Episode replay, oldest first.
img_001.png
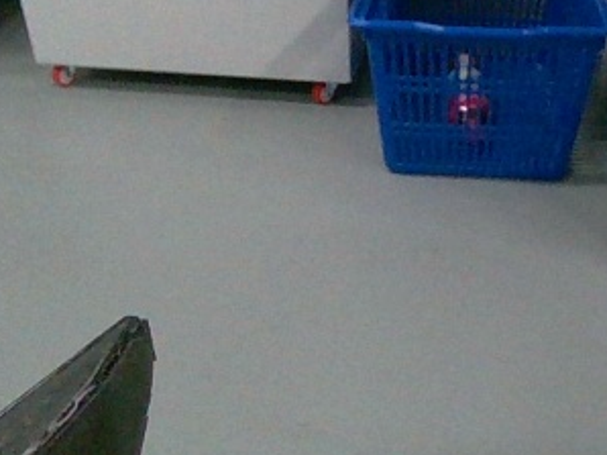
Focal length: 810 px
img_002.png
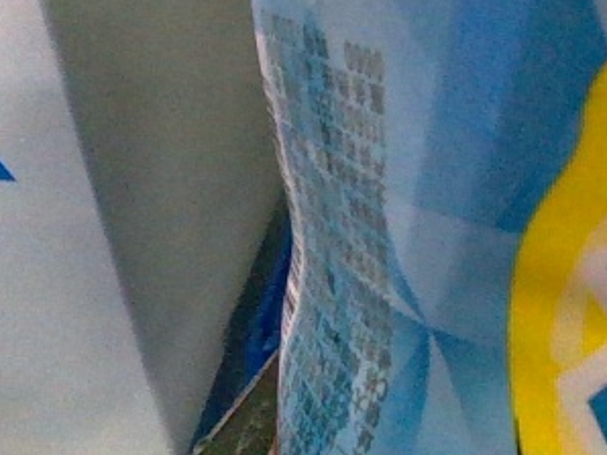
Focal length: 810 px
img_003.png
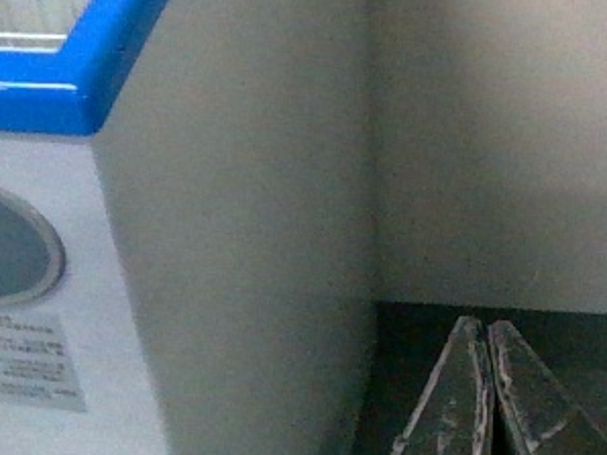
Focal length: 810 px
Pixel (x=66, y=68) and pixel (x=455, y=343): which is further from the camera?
Pixel (x=66, y=68)

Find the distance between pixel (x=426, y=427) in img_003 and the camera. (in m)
0.078 meters

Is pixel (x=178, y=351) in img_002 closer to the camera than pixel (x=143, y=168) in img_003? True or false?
False

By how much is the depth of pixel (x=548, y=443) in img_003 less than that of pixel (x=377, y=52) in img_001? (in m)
0.937 meters

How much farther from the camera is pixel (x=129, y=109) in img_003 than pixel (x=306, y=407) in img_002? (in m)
0.289 meters

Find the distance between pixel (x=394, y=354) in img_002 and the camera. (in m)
0.061 meters

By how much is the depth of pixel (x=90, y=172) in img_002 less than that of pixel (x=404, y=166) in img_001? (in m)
0.772 meters

